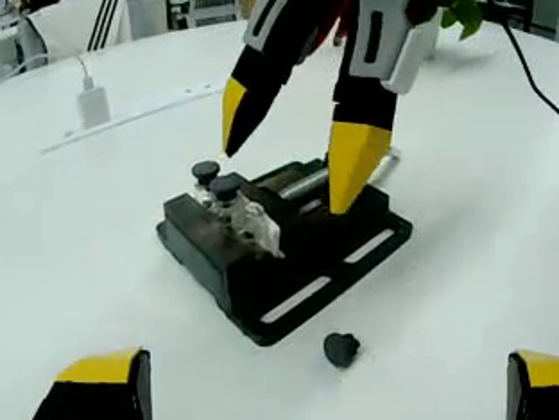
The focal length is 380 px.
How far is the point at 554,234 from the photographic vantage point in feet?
0.873

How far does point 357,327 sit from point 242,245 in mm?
83

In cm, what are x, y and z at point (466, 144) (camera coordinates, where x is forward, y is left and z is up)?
(40.3, -22.0, 7.7)

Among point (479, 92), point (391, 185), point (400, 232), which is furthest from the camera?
point (479, 92)

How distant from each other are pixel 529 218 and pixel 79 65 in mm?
933

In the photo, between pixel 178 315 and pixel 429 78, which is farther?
pixel 429 78

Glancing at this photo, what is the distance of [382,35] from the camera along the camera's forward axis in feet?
0.505

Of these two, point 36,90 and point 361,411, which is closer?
point 361,411

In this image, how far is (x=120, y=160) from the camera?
38.5cm

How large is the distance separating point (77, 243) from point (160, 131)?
20.5 centimetres

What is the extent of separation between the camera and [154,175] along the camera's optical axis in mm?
359

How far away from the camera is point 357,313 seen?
8.73 inches

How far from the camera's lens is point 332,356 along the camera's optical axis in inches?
7.51

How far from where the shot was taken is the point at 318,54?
0.742 meters

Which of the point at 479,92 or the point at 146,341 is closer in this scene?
the point at 146,341

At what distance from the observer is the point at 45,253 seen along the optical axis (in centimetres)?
26.7

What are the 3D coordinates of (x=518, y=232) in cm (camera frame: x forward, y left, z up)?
(27.2, -19.9, -2.1)

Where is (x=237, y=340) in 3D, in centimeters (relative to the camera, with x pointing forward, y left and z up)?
(20.9, 2.5, -7.5)

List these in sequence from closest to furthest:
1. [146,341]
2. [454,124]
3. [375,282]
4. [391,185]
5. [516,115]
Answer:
[146,341] < [375,282] < [391,185] < [454,124] < [516,115]

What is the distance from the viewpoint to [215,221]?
8.88 inches

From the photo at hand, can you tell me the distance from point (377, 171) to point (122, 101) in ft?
1.339

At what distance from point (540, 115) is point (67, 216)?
0.659 m

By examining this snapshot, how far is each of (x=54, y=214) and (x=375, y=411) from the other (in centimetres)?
30.8
